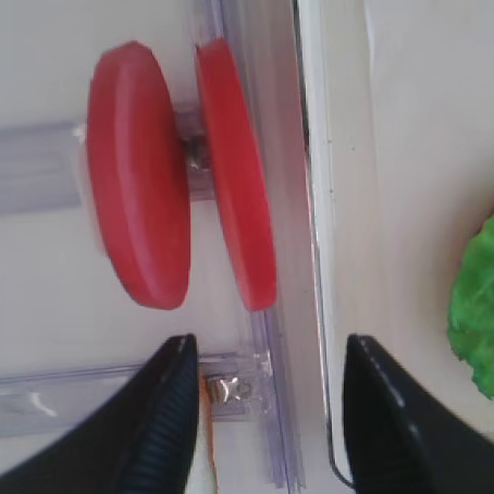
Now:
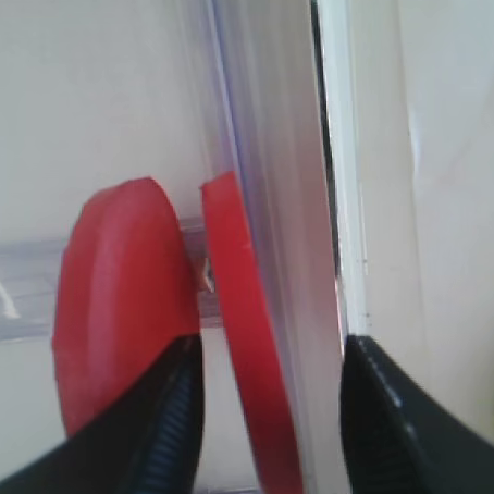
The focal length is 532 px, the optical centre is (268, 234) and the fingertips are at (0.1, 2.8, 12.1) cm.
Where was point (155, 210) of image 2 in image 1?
[152, 80]
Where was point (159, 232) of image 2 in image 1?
[157, 103]
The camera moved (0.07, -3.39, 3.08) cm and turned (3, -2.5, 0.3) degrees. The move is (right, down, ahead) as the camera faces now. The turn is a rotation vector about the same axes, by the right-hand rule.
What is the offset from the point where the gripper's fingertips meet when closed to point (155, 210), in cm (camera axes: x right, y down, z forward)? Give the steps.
Match in image 1: (152, 80)
Lens distortion: small
Corrected for the turn = (152, 80) rotated by (-3, 2.5, -0.3) degrees = (177, 111)
Disparity in y = 111 - 210 = -99 px
Pixels from centre = 111 - 234 = -123 px
Depth = (focal length * move down - pixels from centre * move ahead) / disparity = (532 * (-3.39) - (-123) * 3.08) / (-99) = (-1803.48 - (-378.84)) / (-99) = -1424.64 / (-99) = 14.4 cm
Right of the camera = (x - centre x) * depth / focal length = (155 - 268) * 14.4 / 532 = -3.1 cm
Down from the camera = (y - centre y) * depth / focal length = (210 - 234) * 14.4 / 532 = -0.6 cm
From the fingertips = (right, down, depth) - fingertips = (-3.1, -0.6, 14.4) - (0.1, 2.8, 12.1) = (-3.2, -3.4, 2.3) cm
Is that point where the fingertips would close? no
